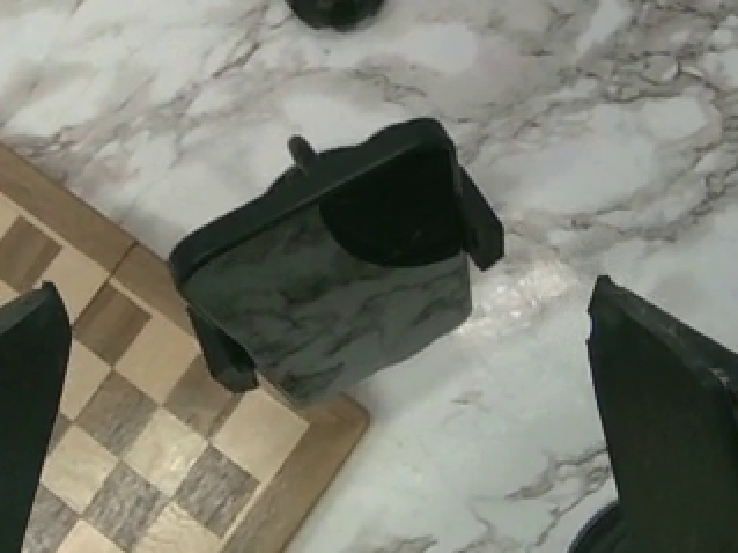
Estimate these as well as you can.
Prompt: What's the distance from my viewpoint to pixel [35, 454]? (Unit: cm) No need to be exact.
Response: Approx. 14 centimeters

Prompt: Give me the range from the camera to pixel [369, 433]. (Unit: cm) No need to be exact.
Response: Approx. 45 centimeters

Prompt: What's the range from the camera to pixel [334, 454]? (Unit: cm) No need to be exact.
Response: Approx. 42 centimeters

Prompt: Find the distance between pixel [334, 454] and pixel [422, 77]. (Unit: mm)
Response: Approx. 198 millimeters

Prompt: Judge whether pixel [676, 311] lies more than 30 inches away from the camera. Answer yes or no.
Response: No

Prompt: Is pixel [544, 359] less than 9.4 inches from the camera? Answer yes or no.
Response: No

